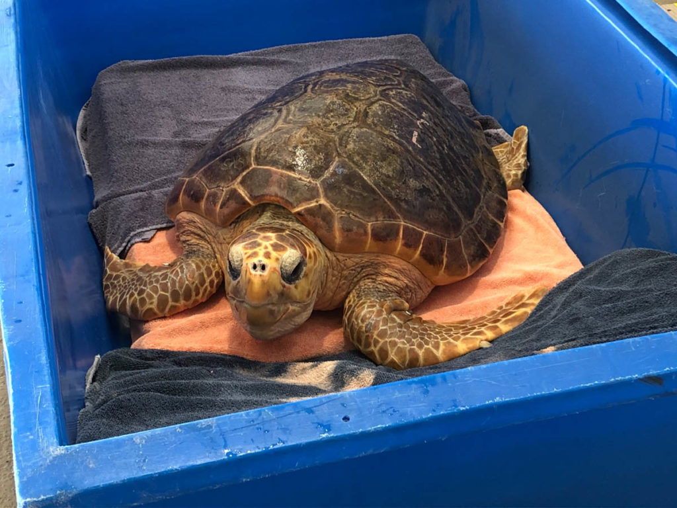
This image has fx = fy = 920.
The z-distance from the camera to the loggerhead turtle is 1.38 m.
